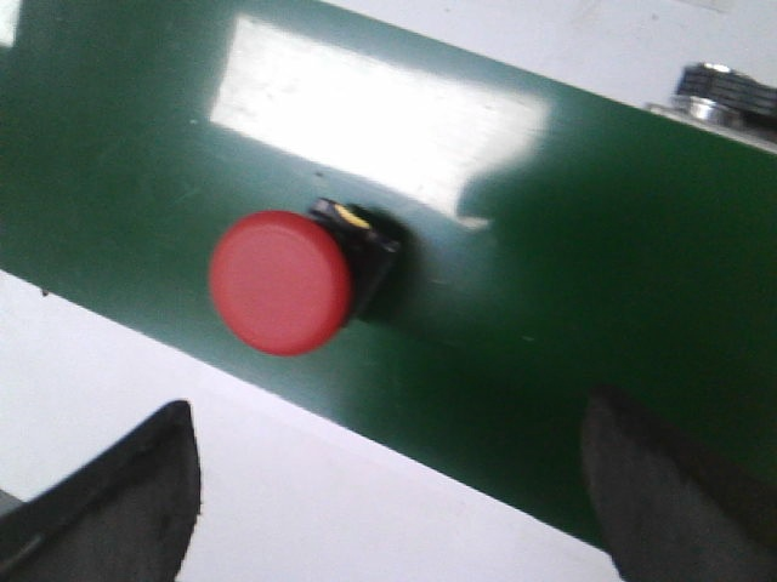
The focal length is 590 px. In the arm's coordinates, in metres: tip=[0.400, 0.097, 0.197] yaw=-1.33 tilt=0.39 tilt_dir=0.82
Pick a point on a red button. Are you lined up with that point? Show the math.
Red button: at (279, 269)
Spot straight below the gripper: (456, 350)
Gap right in the image ≈ -0.034 m
Gap up in the image ≈ 0.034 m
Image right, in the arm's axes = (cos(yaw), sin(yaw)) = (cos(-1.33), sin(-1.33)) = (0.238, -0.971)
Image up, in the arm's axes = (-sin(yaw), cos(yaw)) = (0.971, 0.238)
Move = gap right × image right + gap up × image up = -0.034 × (0.238, -0.971) + 0.034 × (0.971, 0.238) = (0.025, 0.041) m
Goal = tip + move = (0.400, 0.097) + (0.025, 0.041) = (0.425, 0.138) m
Length of the move = √(0.025² + 0.041²) = 0.048 m
Lined up (within 0.02 m)? 0.048 ≥ 0.02, so no
